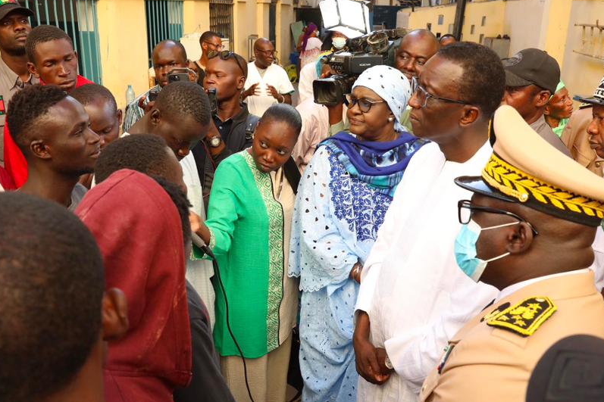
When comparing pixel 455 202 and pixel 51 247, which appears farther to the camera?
pixel 455 202

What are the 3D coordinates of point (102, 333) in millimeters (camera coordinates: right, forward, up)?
(-346, 900, -230)

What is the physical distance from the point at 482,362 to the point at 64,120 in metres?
1.62

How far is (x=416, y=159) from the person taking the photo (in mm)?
2271

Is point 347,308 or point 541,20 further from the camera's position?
point 541,20

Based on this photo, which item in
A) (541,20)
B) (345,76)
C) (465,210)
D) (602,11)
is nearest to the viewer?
(465,210)

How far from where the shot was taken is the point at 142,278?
1118mm

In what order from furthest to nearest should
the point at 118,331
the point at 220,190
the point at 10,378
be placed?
1. the point at 220,190
2. the point at 118,331
3. the point at 10,378

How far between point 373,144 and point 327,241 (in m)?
0.53

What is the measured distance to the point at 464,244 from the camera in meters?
1.45

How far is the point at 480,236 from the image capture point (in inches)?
53.6

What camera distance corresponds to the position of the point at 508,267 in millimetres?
1316

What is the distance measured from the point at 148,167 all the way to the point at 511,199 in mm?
1041

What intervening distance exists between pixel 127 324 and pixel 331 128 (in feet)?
9.62

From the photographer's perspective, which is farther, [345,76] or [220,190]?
[345,76]

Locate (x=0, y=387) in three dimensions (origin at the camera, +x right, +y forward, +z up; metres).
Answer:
(-0.43, 0.73, -0.27)

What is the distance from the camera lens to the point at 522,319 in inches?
44.6

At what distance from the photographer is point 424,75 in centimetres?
207

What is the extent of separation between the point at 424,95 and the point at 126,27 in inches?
207

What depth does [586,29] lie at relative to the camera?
8.27 m

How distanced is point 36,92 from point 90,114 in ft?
2.15

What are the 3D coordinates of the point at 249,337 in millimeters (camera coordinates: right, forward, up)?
(-273, 2716, -711)

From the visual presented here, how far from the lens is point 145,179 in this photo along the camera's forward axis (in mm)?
1201
